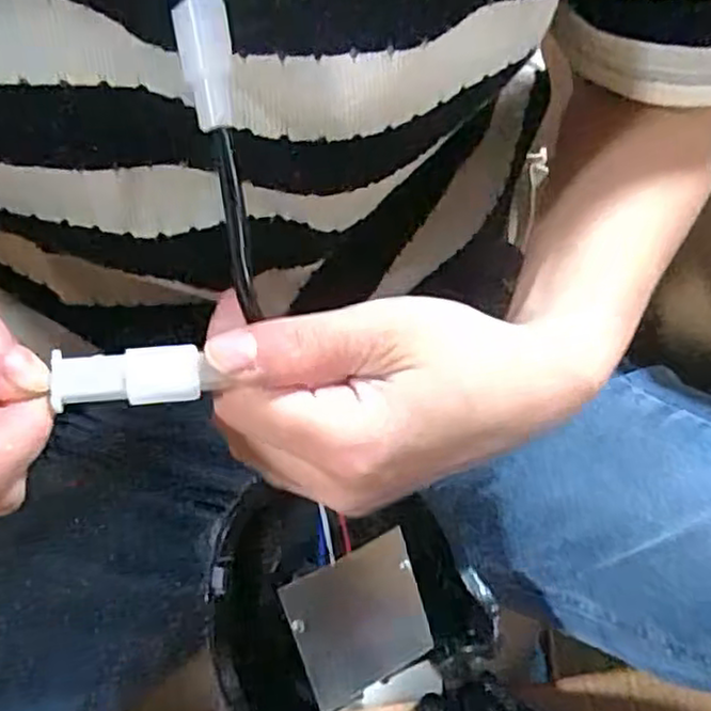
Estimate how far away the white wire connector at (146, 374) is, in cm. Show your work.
Edge pixels: (50, 386), (223, 379)
Actual span ≈ 4.5 cm
Apparent span = √((223 - 50)² + (386 - 379)²) = 173 px
Focal length ≈ 740 px
Distance from the camera = focal length × actual span / apparent span = 740 × 4.5 / 173 = 19.2 cm
